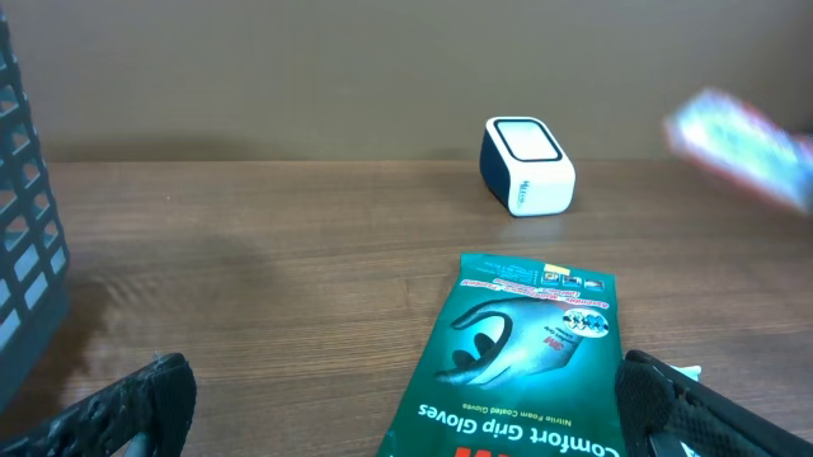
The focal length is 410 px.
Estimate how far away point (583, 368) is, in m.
0.269
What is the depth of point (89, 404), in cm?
6.9
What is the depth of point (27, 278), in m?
0.255
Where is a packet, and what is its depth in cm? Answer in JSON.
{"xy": [510, 395], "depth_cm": 25.8}
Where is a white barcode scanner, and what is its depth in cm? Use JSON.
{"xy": [526, 166], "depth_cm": 47.9}
